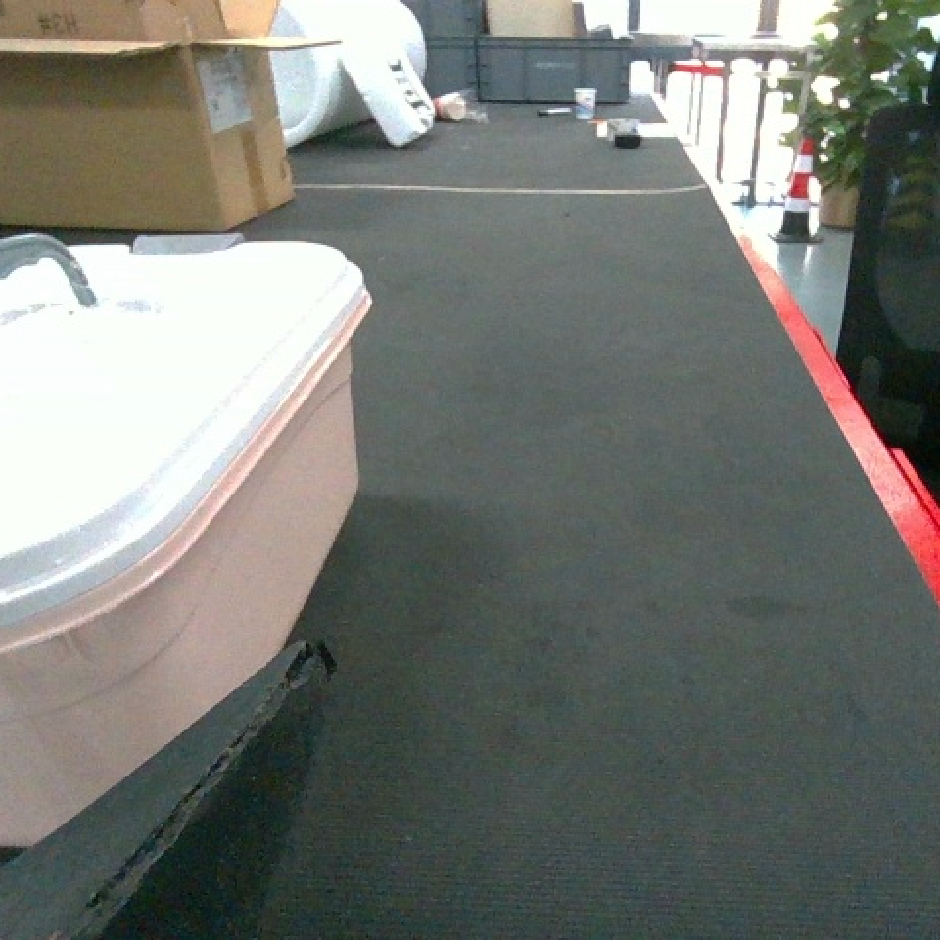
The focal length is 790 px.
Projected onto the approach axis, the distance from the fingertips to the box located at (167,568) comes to 12.0 centimeters.
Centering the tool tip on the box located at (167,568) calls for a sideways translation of 13.6 centimeters left.
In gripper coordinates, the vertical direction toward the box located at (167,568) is down.
